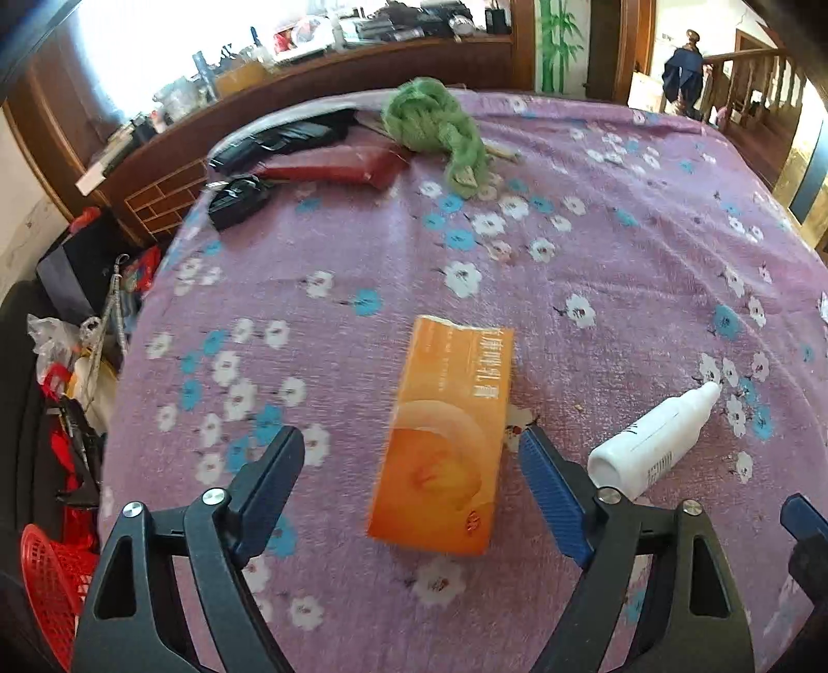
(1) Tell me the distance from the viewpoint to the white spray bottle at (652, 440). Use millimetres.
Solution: roughly 101 mm
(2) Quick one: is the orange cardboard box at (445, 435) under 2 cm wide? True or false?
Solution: false
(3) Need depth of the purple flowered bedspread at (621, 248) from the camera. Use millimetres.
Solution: roughly 188 mm
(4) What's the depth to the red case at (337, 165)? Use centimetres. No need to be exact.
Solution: roughly 25 cm
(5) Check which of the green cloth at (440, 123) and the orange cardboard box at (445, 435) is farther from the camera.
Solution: the green cloth
